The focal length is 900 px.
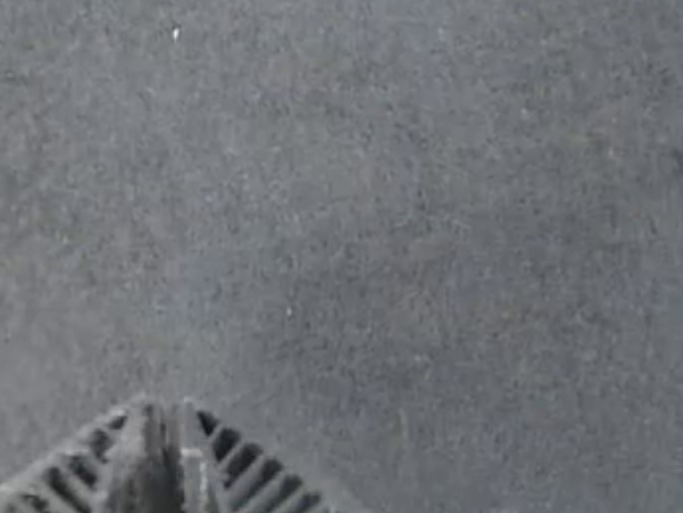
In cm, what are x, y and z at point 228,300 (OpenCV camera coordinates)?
(-2.1, 0.8, 16.5)

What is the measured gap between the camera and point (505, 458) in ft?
0.545

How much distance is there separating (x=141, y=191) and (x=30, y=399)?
0.044 m

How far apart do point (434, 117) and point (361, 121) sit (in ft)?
0.045

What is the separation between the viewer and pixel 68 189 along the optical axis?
0.166 metres

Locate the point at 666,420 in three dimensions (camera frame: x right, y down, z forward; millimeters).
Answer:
(58, 30, 170)

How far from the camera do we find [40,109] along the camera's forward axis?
0.168 m

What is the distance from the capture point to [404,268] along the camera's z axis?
0.170 m

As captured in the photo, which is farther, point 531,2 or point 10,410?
point 531,2

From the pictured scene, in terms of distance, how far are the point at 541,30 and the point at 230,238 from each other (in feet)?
0.234

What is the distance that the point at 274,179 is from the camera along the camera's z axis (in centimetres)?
17.0

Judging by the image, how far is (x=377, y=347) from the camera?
0.167 meters

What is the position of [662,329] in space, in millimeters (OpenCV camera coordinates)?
(58, 14, 173)

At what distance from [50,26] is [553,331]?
0.364ft

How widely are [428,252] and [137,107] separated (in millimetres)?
61

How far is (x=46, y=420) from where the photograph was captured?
158 mm

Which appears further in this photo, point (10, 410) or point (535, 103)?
point (535, 103)

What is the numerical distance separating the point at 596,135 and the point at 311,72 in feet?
0.180

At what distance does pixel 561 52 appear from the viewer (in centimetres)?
18.0

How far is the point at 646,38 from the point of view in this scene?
182 millimetres
